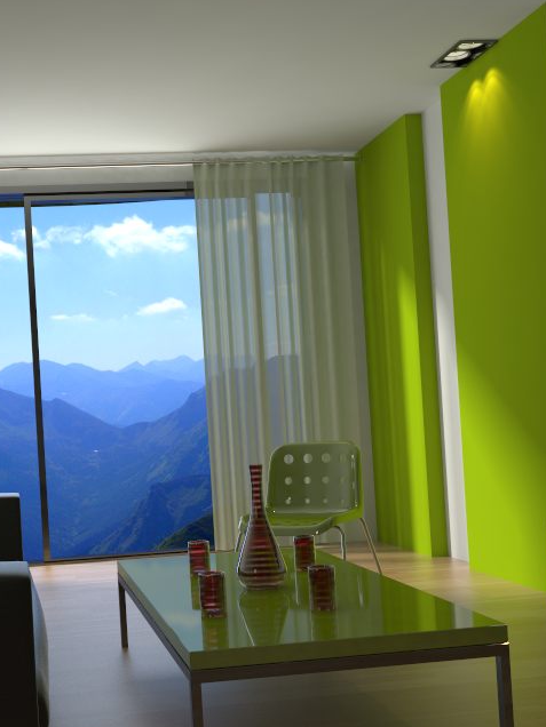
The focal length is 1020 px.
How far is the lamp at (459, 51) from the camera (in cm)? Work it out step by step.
Edges: (430, 67), (497, 39)
Actual size ≈ 35.9 cm
Apparent size = √((497 - 430)² + (67 - 39)²) = 73 px
Distance = focal length × actual size / apparent size = 1020 × 35.9 / 73 = 501.6 cm
